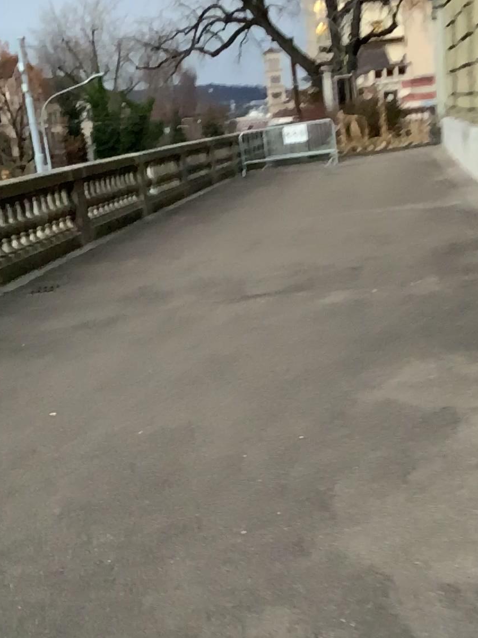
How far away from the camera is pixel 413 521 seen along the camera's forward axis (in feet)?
9.94

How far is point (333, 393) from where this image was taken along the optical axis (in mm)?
4385

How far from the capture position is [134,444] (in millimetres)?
4114

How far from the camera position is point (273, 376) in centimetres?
478

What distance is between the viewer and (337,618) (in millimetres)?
2531

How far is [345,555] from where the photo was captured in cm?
287

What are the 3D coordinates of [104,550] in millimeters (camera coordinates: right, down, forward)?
(-469, 808, 3131)

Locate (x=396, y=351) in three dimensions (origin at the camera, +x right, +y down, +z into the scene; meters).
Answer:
(0.86, 0.18, 4.86)

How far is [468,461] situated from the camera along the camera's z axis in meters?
3.41

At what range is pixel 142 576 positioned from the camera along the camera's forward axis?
2.92 m

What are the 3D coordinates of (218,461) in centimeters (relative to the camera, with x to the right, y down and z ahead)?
(-9, 60, 378)

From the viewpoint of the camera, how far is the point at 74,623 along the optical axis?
2.70m
